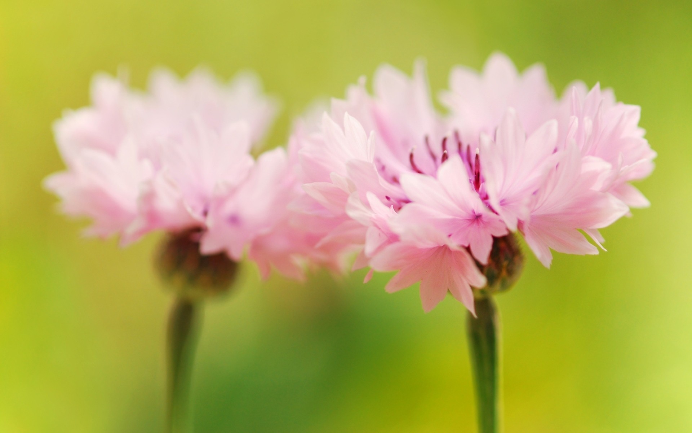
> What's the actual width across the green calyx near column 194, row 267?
Approximately 0.4 inches
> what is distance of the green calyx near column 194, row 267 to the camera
Approximately 4.7 inches
